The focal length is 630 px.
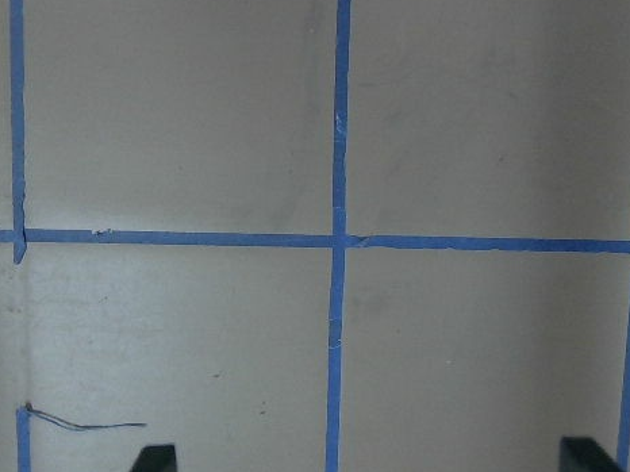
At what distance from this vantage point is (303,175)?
48.4cm

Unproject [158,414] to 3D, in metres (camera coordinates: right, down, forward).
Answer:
(-0.125, 0.142, 0.504)

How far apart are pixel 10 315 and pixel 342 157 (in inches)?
11.30

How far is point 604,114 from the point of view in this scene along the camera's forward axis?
48.2cm

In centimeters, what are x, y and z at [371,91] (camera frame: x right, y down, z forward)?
(4.3, -11.0, 47.7)

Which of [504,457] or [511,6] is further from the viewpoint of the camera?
[504,457]

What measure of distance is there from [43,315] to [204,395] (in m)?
0.14

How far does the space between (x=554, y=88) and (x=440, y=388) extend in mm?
251

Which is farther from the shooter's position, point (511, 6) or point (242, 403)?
point (242, 403)

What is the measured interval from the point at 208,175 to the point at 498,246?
0.761 ft

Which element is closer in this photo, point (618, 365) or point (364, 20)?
point (364, 20)

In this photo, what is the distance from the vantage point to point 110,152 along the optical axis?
18.86 inches

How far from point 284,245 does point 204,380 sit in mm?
126

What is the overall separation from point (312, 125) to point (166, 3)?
141 millimetres

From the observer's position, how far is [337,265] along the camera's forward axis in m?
0.49

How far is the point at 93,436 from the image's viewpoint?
505 millimetres

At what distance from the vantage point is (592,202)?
49.0cm

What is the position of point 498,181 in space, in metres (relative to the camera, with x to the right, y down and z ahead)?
(0.142, -0.042, 0.487)

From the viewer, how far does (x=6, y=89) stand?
1.549 ft

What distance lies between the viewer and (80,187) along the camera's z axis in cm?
48.2

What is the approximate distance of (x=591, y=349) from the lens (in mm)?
504
